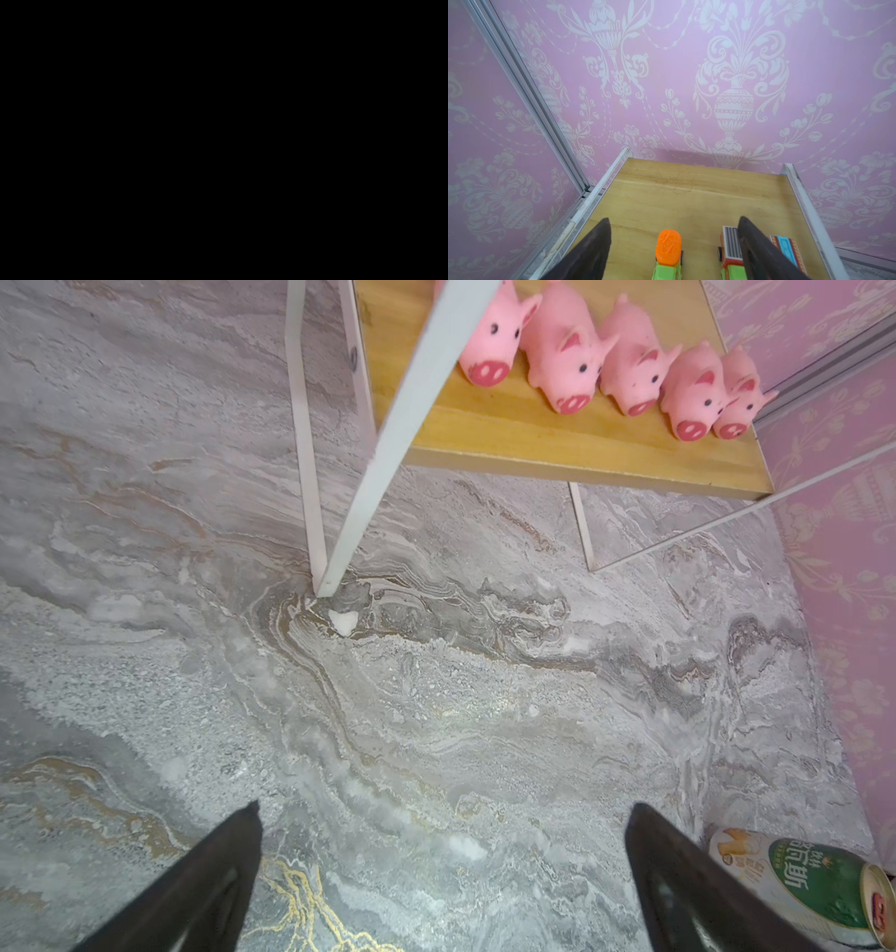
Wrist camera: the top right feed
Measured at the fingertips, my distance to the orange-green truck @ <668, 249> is 3 inches.
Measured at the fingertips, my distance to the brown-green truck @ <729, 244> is 4 inches.
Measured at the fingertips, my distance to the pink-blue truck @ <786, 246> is 5 inches.
